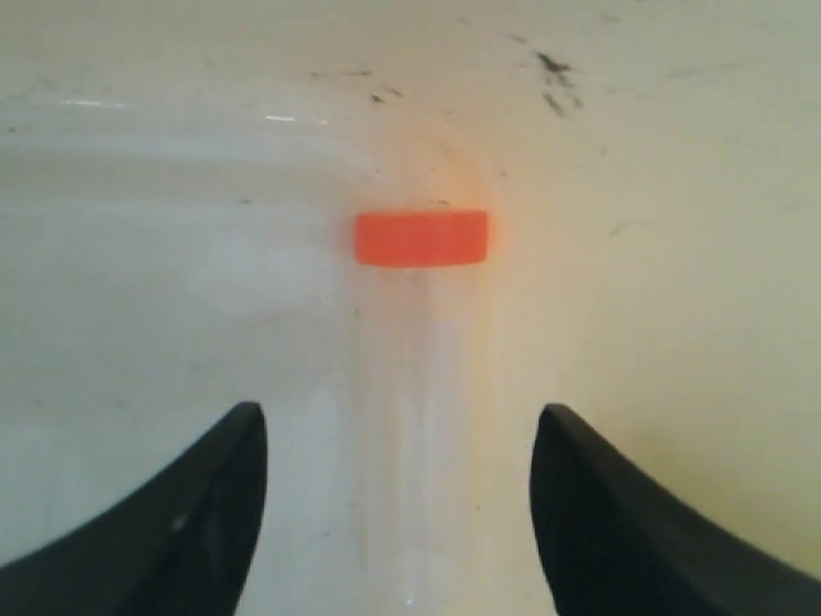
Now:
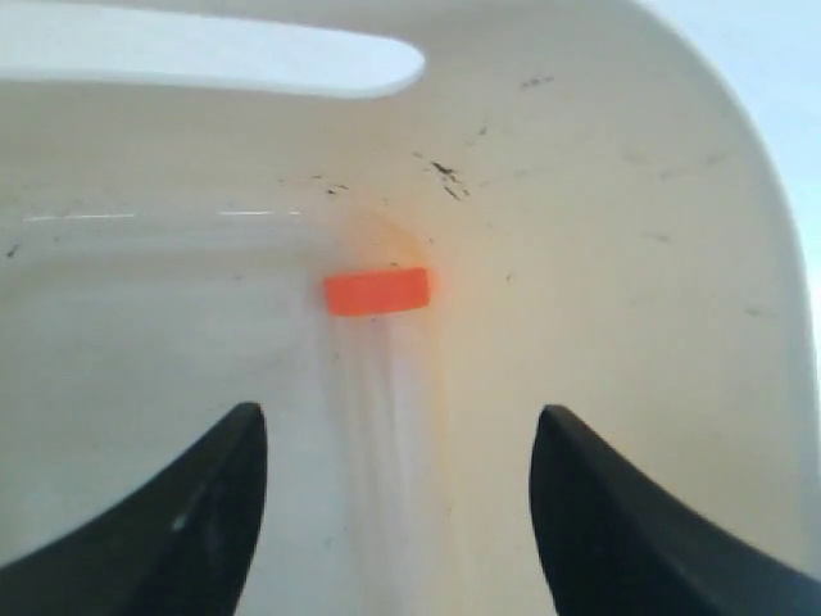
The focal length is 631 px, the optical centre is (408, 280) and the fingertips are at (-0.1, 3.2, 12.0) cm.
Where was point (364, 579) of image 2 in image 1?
[361, 579]
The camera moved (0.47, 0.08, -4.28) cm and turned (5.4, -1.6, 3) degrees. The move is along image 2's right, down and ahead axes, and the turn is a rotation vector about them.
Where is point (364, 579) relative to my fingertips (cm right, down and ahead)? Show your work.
Match in image 1: (361, 579)
Lens distortion: small
With the camera's turn undone = (361, 579) rotated by (-5.4, 1.6, -3) degrees = (395, 657)
Disparity in y = 657 - 579 = 78 px
Pixels from centre = 657 - 280 = 377 px
Depth = (focal length * move down - pixels from centre * move ahead) / disparity = (631 * 0.08 - 377 * (-4.28)) / 78 = (50.48 - (-1613.56)) / 78 = 1664.04 / 78 = 21.3 cm
Right of the camera = (x - centre x) * depth / focal length = (364 - 408) * 21.3 / 631 = -1.5 cm
Down from the camera = (y - centre y) * depth / focal length = (579 - 280) * 21.3 / 631 = 10.1 cm
Offset = (right, down, depth) - fingertips = (-1.5, 10.1, 21.3) - (-0.1, 3.2, 12.0) = (-1.4, 6.9, 9.3) cm
Between the fingers? no
